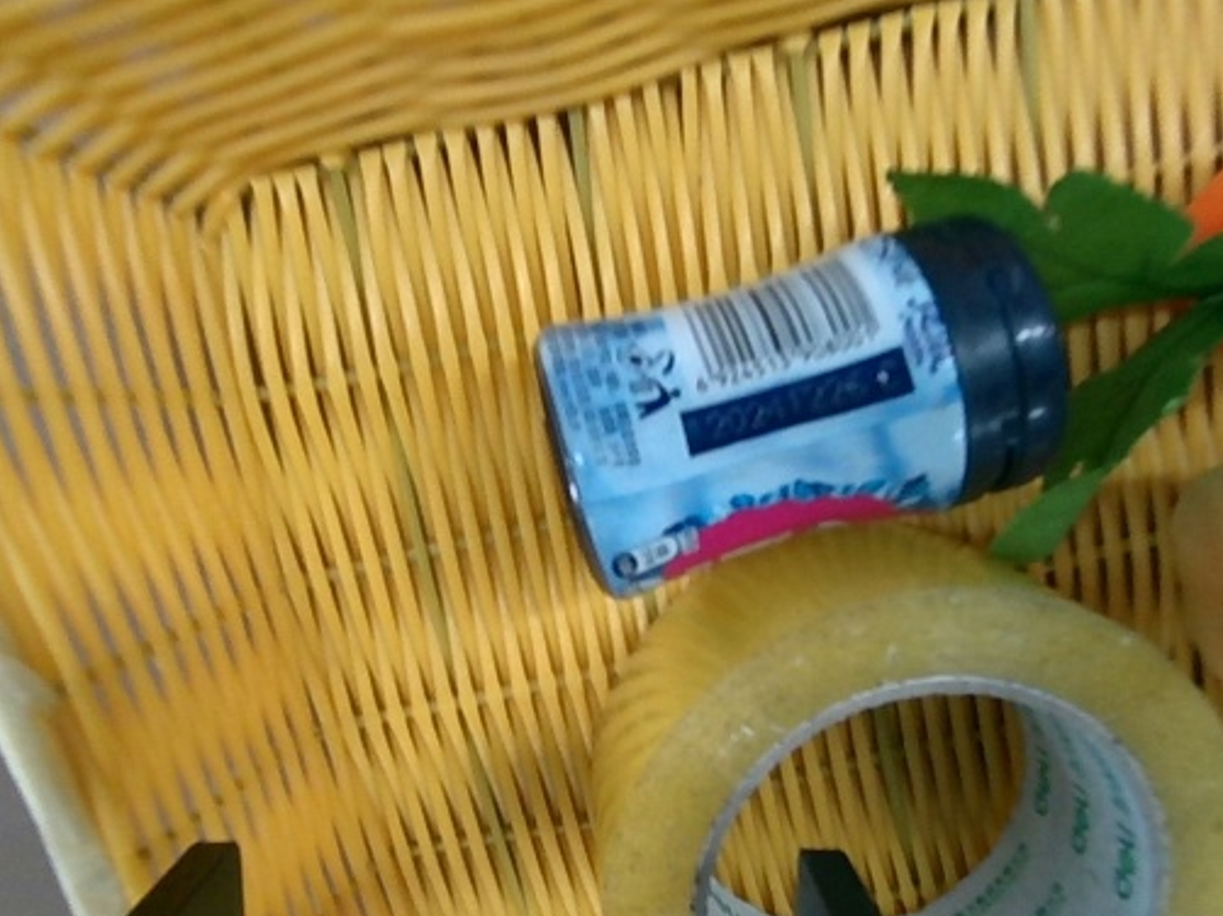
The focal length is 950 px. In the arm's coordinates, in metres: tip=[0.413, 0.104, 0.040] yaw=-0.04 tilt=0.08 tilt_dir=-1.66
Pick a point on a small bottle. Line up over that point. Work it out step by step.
Small bottle: at (885, 378)
Where the gripper would land: (539, 766)
Gap right in the image ≈ 0.057 m
Gap up in the image ≈ 0.084 m
Image right, in the arm's axes = (cos(yaw), sin(yaw)) = (cos(-0.04), sin(-0.04)) = (0.999, -0.040)
Image up, in the arm's axes = (-sin(yaw), cos(yaw)) = (0.040, 0.999)
Move = gap right · image right + gap up · image up = 0.057 · (0.999, -0.040) + 0.084 · (0.040, 0.999) = (0.060, 0.082) m
Goal = tip + move = (0.413, 0.104) + (0.060, 0.082) = (0.473, 0.186) m
Length of the move = √(0.060² + 0.082²) = 0.102 m
Already lined up (within 0.02 m)? 0.102 ≥ 0.02, so no
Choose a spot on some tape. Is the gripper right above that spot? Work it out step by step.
Tape: at (1107, 907)
Where the gripper would land: (539, 766)
Gap right in the image ≈ 0.106 m
Gap up in the image ≈ -0.012 m
Image right, in the arm's axes = (cos(yaw), sin(yaw)) = (cos(-0.04), sin(-0.04)) = (0.999, -0.040)
Image up, in the arm's axes = (-sin(yaw), cos(yaw)) = (0.040, 0.999)
Move = gap right · image right + gap up · image up = 0.106 · (0.999, -0.040) + (-0.012) · (0.040, 0.999) = (0.105, -0.016) m
Goal = tip + move = (0.413, 0.104) + (0.105, -0.016) = (0.518, 0.088) m
Length of the move = √(0.105² + (-0.016)²) = 0.106 m
Lined up (within 0.02 m)? 0.106 ≥ 0.02, so no
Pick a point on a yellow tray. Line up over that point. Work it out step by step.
Yellow tray: at (220, 225)
Where the gripper would land: (539, 766)
Gap right in the image ≈ -0.057 m
Gap up in the image ≈ 0.113 m
Image right, in the arm's axes = (cos(yaw), sin(yaw)) = (cos(-0.04), sin(-0.04)) = (0.999, -0.040)
Image up, in the arm's axes = (-sin(yaw), cos(yaw)) = (0.040, 0.999)
Move = gap right · image right + gap up · image up = -0.057 · (0.999, -0.040) + 0.113 · (0.040, 0.999) = (-0.052, 0.115) m
Goal = tip + move = (0.413, 0.104) + (-0.052, 0.115) = (0.361, 0.219) m
Length of the move = √((-0.052)² + 0.115²) = 0.126 m
Already lined up (within 0.02 m)? 0.126 ≥ 0.02, so no
